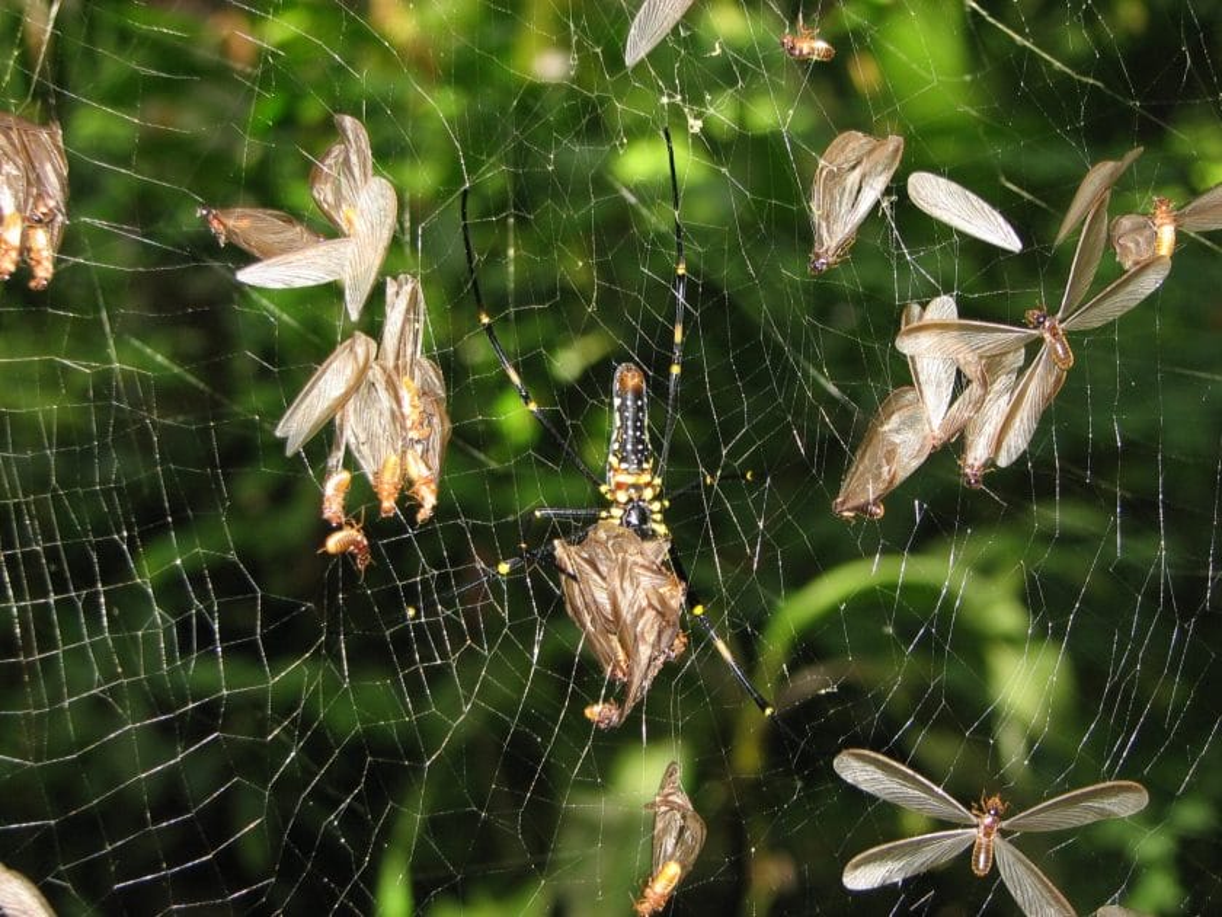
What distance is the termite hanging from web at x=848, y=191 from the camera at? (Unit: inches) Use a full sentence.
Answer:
From the viewpoint of this photo, the termite hanging from web at x=848, y=191 is 13.3 inches away.
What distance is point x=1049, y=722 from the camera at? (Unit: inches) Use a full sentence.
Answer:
From the viewpoint of this photo, point x=1049, y=722 is 17.2 inches away.
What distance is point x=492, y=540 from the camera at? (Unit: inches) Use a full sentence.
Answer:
From the viewpoint of this photo, point x=492, y=540 is 16.0 inches away.
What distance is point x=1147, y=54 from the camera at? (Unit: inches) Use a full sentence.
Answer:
From the viewpoint of this photo, point x=1147, y=54 is 16.6 inches away.
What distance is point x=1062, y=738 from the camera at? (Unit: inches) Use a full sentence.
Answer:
From the viewpoint of this photo, point x=1062, y=738 is 17.3 inches away.
